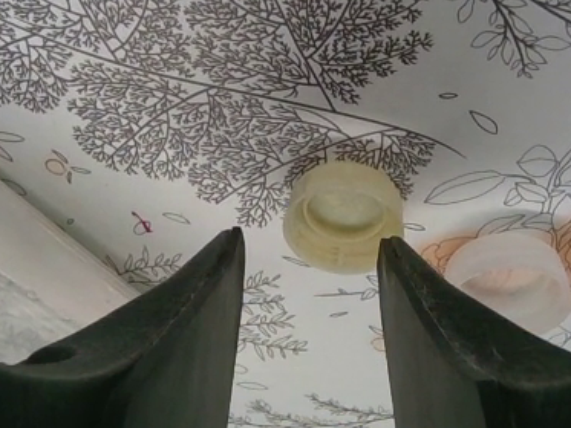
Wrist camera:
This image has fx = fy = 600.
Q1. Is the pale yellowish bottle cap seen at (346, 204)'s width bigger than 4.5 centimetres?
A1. No

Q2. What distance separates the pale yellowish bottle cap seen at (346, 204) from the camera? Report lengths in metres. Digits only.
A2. 0.157

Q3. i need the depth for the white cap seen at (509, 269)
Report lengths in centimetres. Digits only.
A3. 16.0

